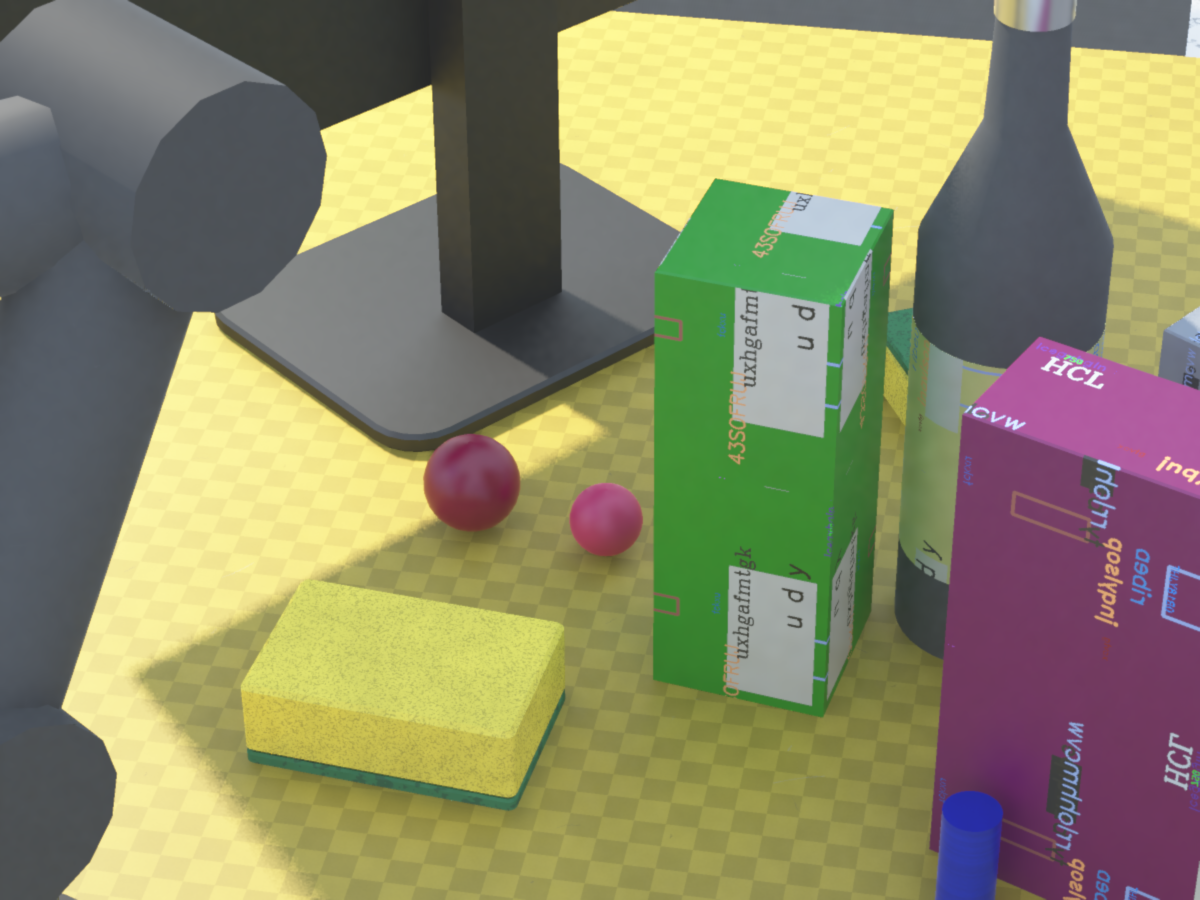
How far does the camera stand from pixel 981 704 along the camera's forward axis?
1.125 meters

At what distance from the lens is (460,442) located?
52.36 inches

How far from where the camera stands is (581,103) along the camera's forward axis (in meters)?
1.659

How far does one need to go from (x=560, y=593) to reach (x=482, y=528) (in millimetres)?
50

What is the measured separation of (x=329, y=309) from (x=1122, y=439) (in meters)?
0.533

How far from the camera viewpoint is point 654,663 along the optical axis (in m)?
1.258

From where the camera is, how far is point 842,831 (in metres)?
1.190

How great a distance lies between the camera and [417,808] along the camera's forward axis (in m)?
1.202

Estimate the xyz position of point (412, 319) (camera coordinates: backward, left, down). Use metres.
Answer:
(-1.469, 0.090, -0.063)

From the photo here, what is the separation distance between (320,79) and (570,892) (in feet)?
1.314

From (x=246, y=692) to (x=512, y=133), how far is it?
1.105 ft

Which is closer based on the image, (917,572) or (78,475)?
(78,475)

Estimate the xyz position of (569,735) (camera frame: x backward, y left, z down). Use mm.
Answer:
(-1237, 12, 115)

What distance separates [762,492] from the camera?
1.189m

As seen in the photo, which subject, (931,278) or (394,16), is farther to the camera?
(394,16)

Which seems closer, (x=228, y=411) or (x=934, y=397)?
(x=934, y=397)

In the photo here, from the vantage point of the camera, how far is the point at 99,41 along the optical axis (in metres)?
0.950

